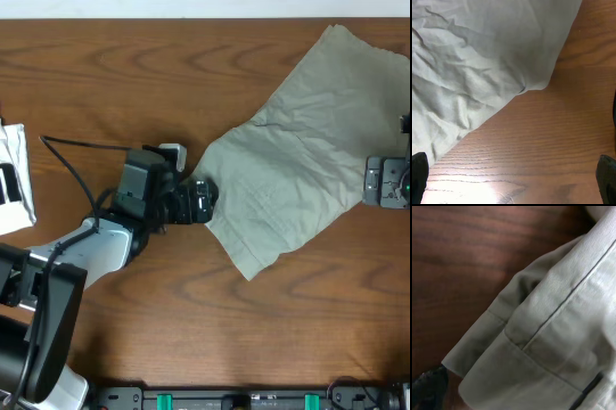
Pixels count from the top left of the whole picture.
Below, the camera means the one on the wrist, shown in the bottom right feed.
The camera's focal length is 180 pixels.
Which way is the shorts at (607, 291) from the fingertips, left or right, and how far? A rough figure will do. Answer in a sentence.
It's 33 millimetres to the right.
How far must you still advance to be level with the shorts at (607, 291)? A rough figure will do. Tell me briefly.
6 millimetres or so.
